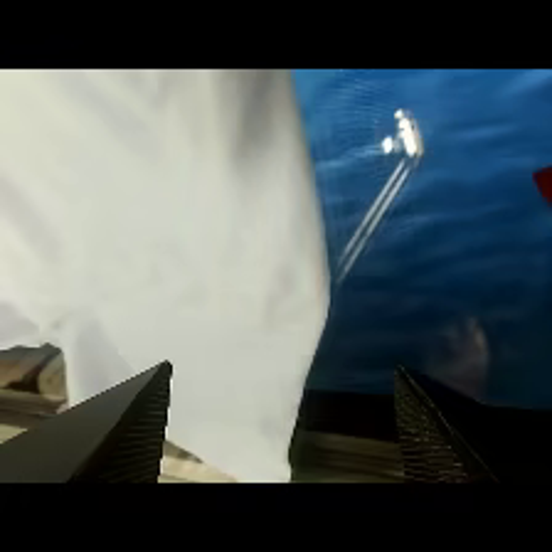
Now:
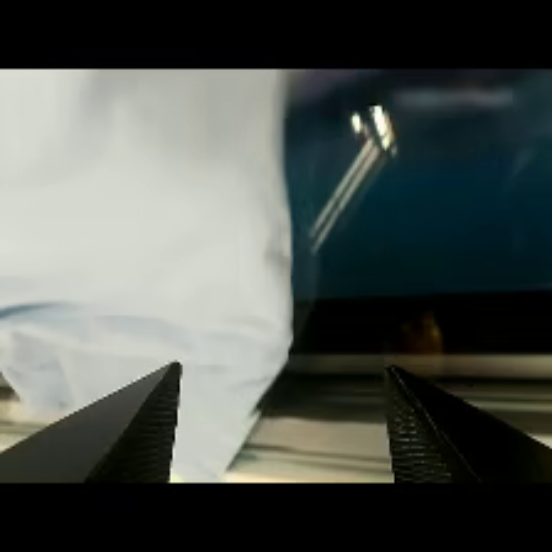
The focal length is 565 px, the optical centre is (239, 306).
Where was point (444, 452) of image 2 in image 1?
on the gripper
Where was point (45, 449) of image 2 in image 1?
on the gripper
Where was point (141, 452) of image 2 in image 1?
on the gripper
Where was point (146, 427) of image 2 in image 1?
on the gripper
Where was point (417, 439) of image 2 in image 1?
on the gripper
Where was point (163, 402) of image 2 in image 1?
on the gripper
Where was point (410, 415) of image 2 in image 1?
on the gripper
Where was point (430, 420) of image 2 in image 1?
on the gripper
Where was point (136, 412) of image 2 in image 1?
on the gripper
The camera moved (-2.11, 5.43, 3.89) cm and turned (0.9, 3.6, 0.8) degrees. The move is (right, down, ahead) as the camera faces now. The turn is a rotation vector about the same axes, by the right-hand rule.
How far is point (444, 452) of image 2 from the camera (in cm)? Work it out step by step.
Match in image 1: it moves with the camera, so can't triangulate
Depth: about 13.7 cm
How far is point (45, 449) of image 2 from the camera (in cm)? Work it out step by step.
Match in image 1: it moves with the camera, so can't triangulate
Depth: about 11.3 cm
